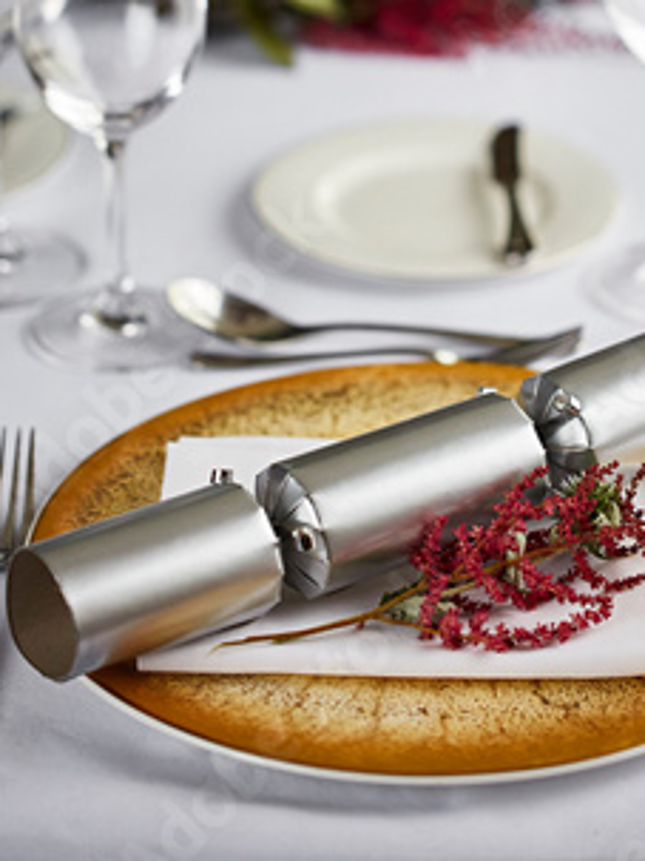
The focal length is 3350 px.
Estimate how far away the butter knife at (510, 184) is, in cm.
155.9
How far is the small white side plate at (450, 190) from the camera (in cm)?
155.2
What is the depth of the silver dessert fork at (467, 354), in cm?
143.1
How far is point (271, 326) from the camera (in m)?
1.453
